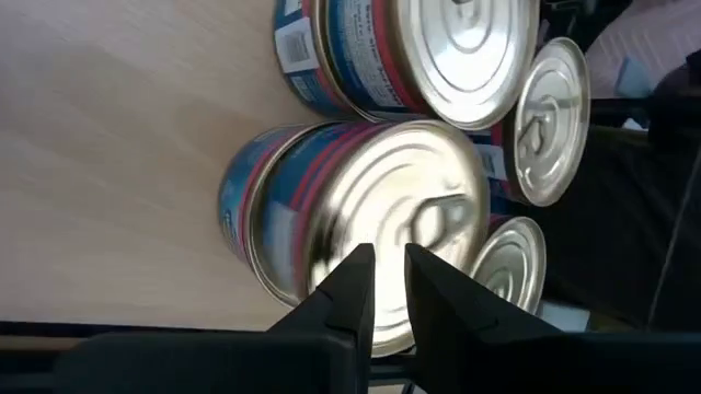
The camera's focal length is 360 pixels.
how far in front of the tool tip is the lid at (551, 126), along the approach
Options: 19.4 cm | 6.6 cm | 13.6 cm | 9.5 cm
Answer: 9.5 cm
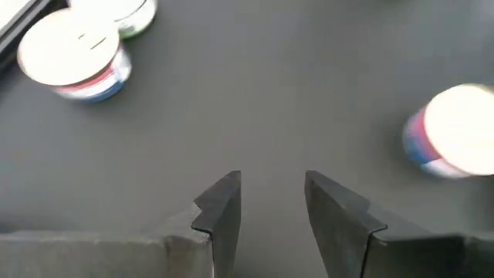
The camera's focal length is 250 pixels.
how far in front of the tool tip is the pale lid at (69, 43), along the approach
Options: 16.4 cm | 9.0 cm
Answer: 16.4 cm
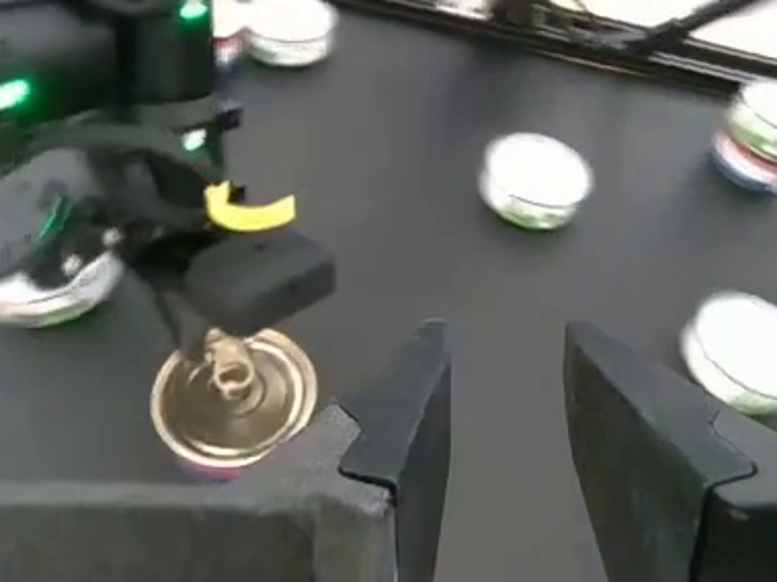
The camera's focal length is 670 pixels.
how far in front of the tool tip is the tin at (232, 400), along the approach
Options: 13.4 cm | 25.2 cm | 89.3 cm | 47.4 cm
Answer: 25.2 cm
